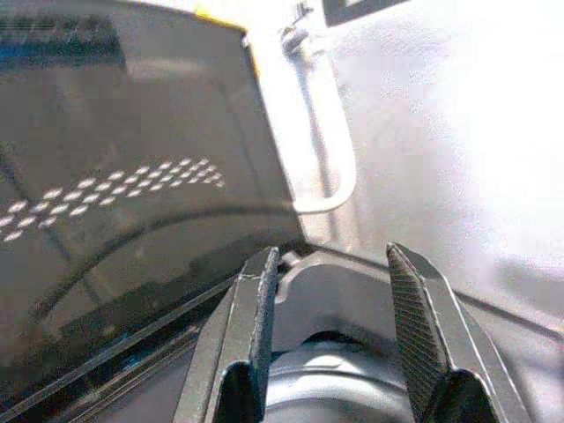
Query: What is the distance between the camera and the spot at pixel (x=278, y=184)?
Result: 17.6in
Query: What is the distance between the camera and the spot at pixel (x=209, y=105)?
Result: 14.9in
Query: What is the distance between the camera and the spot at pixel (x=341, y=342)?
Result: 17.4in
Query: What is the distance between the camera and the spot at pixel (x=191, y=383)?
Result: 2.7in
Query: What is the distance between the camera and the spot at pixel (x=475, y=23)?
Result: 21.0in
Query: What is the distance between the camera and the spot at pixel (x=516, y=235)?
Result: 24.0in
